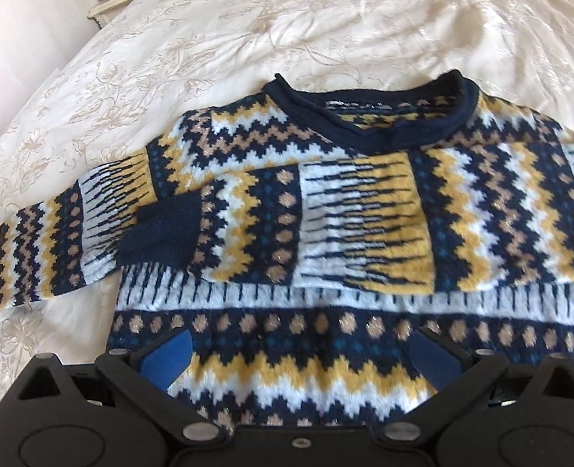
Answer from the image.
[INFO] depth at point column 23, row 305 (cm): 26.7
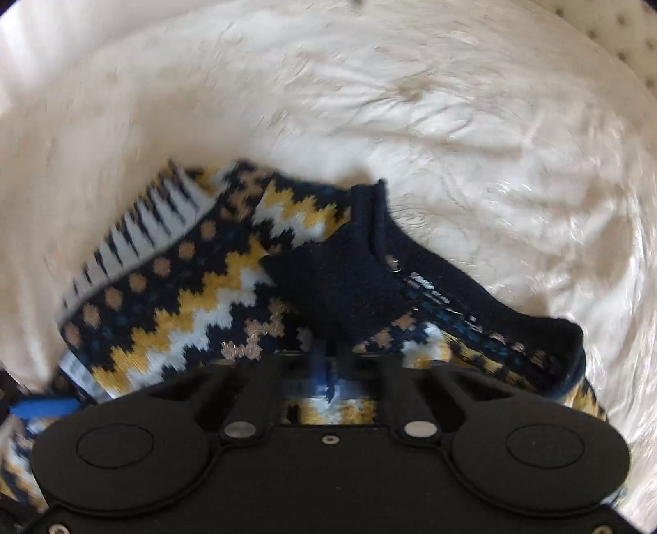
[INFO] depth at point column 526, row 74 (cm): 38.6
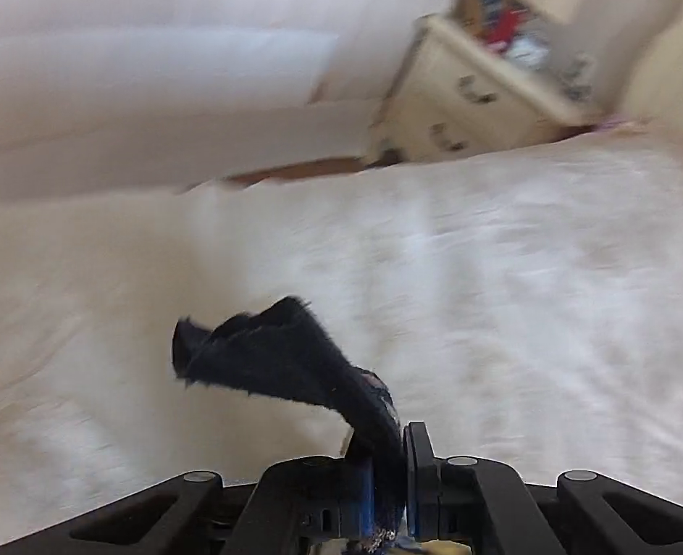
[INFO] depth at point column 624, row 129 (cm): 122.0
